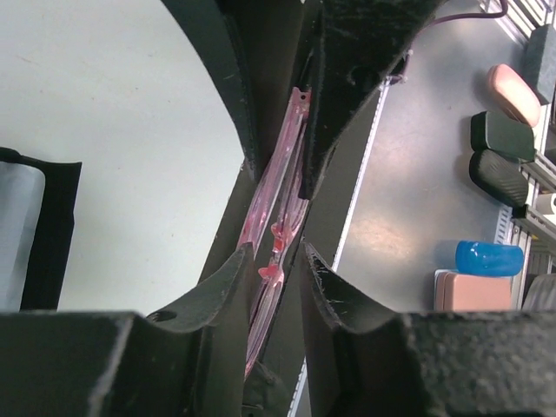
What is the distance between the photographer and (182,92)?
368mm

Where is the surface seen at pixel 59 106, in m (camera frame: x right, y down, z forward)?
(-0.205, -0.097, 0.311)

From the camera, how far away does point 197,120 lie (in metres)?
0.37

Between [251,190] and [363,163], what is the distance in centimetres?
17.9

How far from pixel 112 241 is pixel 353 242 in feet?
0.98

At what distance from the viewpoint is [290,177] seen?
0.492 feet

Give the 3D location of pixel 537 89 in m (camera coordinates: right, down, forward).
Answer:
(0.507, -0.241, 0.665)

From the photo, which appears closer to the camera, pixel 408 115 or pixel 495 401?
pixel 495 401

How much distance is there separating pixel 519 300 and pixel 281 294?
51.1cm

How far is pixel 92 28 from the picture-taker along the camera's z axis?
1.080 ft

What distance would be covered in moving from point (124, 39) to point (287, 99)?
0.921ft

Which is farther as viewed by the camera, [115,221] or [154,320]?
[115,221]

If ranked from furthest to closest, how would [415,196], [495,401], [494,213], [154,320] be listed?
[494,213], [415,196], [154,320], [495,401]

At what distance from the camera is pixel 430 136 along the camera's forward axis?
1.827 ft

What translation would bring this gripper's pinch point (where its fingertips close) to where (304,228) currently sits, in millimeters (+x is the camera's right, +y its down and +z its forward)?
(31, 4, 280)

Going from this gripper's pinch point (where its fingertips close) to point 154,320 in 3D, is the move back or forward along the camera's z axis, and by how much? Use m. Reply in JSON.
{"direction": "back", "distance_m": 0.074}

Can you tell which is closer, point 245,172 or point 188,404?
point 188,404

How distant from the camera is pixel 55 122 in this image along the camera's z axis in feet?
1.01

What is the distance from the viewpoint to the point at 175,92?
365mm

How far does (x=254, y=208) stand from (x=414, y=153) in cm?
45.2

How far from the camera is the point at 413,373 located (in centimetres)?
3.2

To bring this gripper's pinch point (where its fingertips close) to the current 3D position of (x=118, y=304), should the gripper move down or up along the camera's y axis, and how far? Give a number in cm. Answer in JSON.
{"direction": "down", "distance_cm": 7.2}

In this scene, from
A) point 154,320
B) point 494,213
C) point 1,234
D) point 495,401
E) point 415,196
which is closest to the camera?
point 495,401

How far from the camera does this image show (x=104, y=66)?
0.33 meters

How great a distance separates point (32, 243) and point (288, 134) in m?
0.27

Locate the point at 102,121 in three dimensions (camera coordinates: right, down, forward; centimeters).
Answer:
(-17.4, -8.7, 32.8)

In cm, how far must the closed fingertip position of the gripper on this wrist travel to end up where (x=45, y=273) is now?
23.8
